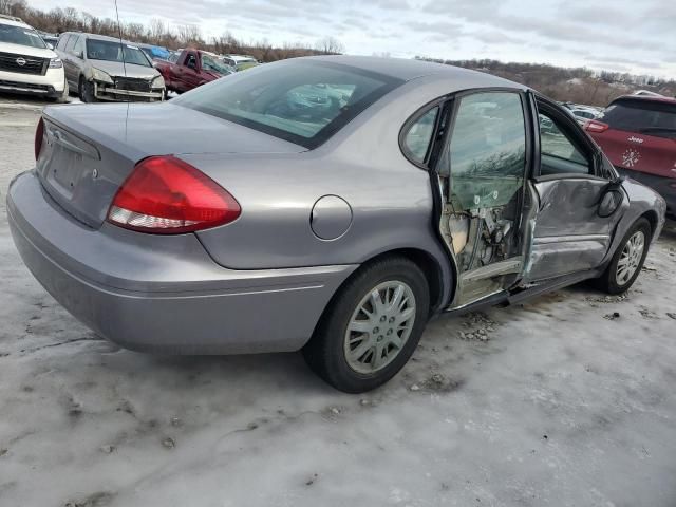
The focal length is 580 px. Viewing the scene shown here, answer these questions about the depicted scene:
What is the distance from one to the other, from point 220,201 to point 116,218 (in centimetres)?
40

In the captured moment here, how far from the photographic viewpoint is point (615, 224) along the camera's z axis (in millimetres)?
4207

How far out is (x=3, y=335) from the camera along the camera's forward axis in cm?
283

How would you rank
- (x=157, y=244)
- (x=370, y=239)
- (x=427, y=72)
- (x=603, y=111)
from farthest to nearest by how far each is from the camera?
(x=603, y=111)
(x=427, y=72)
(x=370, y=239)
(x=157, y=244)

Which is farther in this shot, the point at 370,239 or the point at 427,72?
the point at 427,72

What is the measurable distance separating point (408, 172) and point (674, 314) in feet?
10.1

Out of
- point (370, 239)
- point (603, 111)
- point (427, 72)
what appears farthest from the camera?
point (603, 111)

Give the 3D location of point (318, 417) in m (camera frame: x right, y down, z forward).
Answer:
(-0.09, 0.72, 2.54)

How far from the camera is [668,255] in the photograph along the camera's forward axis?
6.42 m

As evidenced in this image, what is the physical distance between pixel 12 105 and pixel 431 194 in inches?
443

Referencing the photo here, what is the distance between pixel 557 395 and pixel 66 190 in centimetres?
257

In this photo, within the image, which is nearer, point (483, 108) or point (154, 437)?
point (154, 437)

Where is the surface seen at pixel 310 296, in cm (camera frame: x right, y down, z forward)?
(-11, 17, 232)

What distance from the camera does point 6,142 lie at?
7.33 meters

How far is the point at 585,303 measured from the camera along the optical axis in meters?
4.44

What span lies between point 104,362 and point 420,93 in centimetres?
196

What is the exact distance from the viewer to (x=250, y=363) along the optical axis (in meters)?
2.91

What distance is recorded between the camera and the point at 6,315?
3021 millimetres

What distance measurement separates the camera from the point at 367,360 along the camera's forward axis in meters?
2.71

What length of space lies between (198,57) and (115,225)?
16946 millimetres

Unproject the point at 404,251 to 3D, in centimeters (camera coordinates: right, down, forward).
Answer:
(31, -1, 267)

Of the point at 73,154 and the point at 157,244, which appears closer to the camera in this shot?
the point at 157,244

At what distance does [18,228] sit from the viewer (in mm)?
2586
